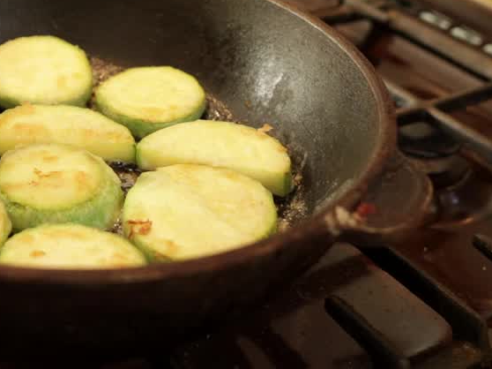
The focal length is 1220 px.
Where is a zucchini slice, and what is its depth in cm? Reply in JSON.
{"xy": [196, 212], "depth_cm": 49.5}
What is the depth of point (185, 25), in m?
0.644
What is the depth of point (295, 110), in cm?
58.3
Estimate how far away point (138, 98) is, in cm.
59.9
